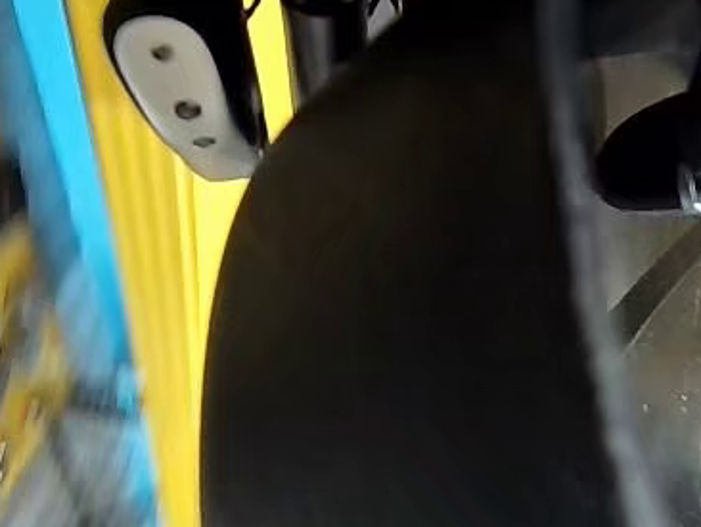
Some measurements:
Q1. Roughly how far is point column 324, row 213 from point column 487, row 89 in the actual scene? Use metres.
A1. 0.025 metres.

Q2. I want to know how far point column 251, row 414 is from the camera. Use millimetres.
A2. 74 millimetres.

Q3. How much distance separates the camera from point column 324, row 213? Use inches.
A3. 2.9 inches.

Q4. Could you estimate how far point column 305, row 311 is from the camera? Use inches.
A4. 2.8 inches.

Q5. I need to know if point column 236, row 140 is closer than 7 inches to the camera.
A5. Yes.

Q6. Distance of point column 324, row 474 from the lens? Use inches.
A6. 2.6 inches.

